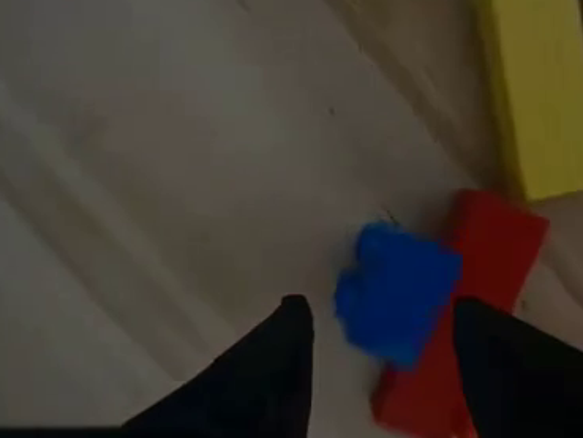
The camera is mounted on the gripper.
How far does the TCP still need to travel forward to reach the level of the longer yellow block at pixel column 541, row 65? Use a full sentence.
The approach-axis offset between the TCP and the longer yellow block at pixel column 541, row 65 is 5.3cm.
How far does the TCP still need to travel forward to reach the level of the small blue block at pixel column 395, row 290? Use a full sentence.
The approach-axis offset between the TCP and the small blue block at pixel column 395, row 290 is 3.0cm.
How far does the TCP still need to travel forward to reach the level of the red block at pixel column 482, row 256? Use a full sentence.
The approach-axis offset between the TCP and the red block at pixel column 482, row 256 is 4.1cm.
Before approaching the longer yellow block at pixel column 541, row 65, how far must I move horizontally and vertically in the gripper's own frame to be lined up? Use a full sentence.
To line the gripper up with the longer yellow block at pixel column 541, row 65 in its own frame, it should move 4.6cm right and 4.9cm up.
